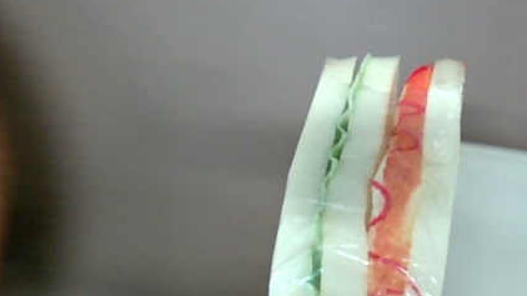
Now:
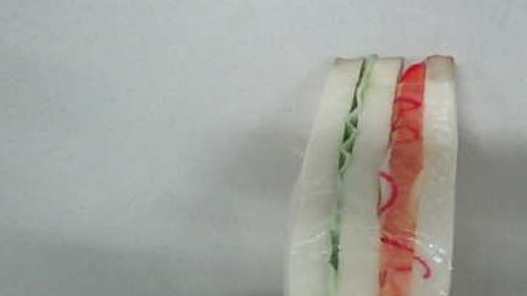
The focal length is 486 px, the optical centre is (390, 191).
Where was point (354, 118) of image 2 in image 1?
moved
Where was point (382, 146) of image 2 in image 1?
moved
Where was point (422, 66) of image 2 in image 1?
moved
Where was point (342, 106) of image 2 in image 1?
moved
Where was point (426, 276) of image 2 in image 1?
moved
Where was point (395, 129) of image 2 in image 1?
moved
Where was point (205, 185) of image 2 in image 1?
out of view
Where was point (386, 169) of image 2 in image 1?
moved
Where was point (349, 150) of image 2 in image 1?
moved
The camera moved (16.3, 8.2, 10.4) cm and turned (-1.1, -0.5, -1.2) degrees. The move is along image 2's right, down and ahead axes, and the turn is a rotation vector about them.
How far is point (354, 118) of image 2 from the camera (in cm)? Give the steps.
Same point in image 1: it moved, so can't triangulate
Estimated depth: about 16.2 cm
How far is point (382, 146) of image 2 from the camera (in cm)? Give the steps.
Same point in image 1: it moved, so can't triangulate
Estimated depth: about 15.3 cm
